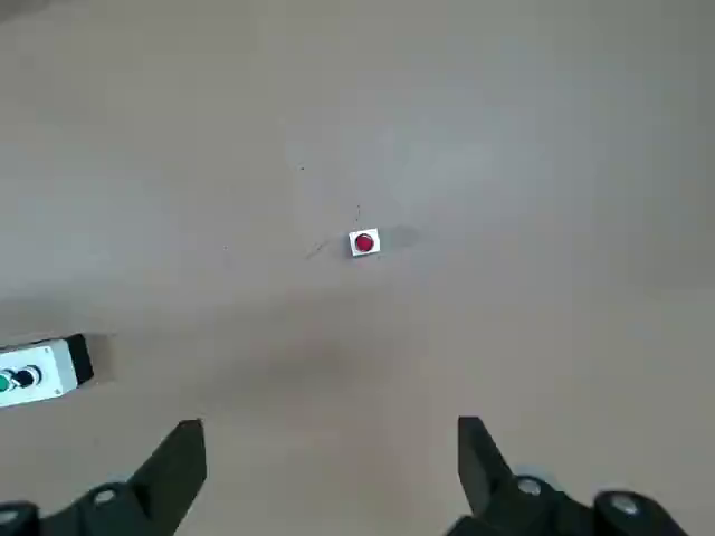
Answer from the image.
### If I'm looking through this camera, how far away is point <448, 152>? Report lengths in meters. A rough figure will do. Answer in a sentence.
Looking through the camera, point <448, 152> is about 0.59 m away.

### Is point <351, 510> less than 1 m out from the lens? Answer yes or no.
Yes.

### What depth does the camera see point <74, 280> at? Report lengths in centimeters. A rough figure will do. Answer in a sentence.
The camera is separated from point <74, 280> by 63 cm.

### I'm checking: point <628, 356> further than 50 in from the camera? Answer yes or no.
No.

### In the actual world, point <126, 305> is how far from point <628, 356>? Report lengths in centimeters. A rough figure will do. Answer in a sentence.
The Euclidean distance from point <126, 305> to point <628, 356> measures 72 cm.

